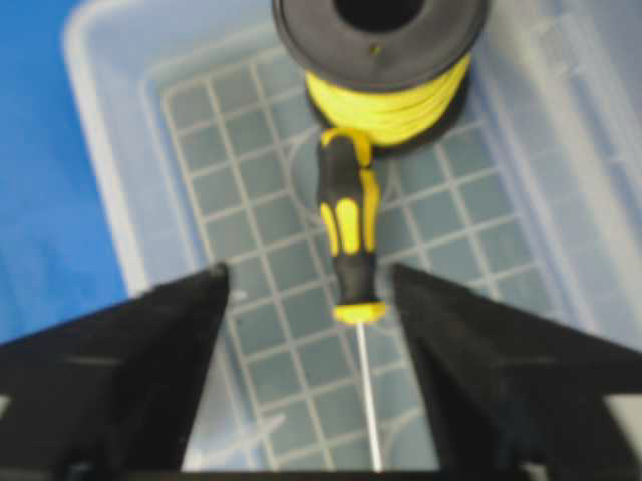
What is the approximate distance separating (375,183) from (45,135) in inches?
7.12

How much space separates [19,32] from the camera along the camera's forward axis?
357mm

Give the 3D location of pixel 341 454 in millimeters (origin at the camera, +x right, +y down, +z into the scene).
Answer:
(12, 97, 309)

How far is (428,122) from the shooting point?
30.2 cm

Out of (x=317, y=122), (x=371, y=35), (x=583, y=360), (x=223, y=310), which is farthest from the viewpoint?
(x=317, y=122)

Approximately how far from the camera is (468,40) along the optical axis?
9.39 inches

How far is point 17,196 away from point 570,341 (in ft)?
1.055

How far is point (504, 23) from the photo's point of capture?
0.315 meters

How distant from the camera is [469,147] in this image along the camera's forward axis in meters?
0.316

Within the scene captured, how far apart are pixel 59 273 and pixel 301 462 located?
15.8 cm

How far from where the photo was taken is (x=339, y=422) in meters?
0.311

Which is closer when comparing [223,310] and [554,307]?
[223,310]

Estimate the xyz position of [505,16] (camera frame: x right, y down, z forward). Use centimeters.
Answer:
(9.1, -11.3, 31.4)

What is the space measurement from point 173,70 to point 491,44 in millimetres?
162

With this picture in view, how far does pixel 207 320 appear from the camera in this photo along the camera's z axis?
0.130 m

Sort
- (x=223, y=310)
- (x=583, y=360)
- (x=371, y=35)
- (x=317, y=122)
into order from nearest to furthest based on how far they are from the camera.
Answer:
1. (x=583, y=360)
2. (x=223, y=310)
3. (x=371, y=35)
4. (x=317, y=122)

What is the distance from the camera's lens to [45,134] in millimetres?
349

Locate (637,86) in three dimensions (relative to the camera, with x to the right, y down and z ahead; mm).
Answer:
(148, -76, 301)

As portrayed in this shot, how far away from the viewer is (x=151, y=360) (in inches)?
3.72

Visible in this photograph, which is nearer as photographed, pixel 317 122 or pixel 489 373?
pixel 489 373

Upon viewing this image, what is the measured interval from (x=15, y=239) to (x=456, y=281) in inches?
9.07

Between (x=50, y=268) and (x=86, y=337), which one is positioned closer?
(x=86, y=337)

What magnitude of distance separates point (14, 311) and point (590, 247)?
0.951 ft
